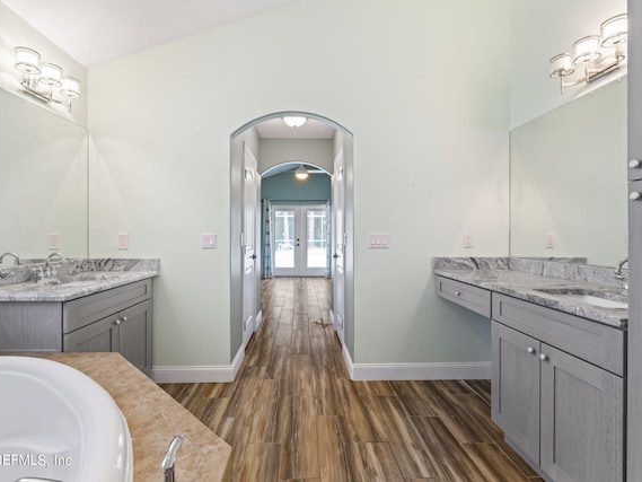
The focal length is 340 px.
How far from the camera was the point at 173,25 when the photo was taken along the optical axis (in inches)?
94.0

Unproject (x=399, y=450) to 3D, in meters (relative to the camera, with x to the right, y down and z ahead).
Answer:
(0.41, 1.10, 1.82)

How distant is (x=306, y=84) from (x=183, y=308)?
1975 mm

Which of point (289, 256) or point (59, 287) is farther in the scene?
point (289, 256)

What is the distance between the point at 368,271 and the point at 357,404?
3.12 ft

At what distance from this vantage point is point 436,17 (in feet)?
8.85

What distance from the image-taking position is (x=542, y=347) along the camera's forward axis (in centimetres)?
158

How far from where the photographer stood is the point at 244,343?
3.27 m

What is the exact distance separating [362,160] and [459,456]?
1983 mm

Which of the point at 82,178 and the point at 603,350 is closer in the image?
the point at 603,350

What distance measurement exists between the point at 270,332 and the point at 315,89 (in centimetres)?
269

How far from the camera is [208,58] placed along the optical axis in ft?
8.50

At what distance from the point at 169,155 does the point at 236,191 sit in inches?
22.9

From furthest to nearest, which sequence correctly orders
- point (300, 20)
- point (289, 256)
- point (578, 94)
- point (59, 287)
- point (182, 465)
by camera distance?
point (289, 256), point (300, 20), point (578, 94), point (59, 287), point (182, 465)

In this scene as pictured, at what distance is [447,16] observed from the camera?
2705 millimetres

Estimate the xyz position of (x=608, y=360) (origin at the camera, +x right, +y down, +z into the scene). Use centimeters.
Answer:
(101, 42, 125)

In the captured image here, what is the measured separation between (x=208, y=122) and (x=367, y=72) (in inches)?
50.6

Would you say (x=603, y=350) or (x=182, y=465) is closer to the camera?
(x=182, y=465)

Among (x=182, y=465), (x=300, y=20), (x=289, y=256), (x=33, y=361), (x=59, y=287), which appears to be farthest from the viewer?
(x=289, y=256)

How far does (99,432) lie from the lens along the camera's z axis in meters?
0.72

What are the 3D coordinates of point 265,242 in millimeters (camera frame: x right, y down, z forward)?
(-1470, 31, 9012)

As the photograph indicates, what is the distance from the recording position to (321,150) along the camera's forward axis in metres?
5.02

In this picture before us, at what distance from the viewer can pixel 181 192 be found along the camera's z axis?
2589mm
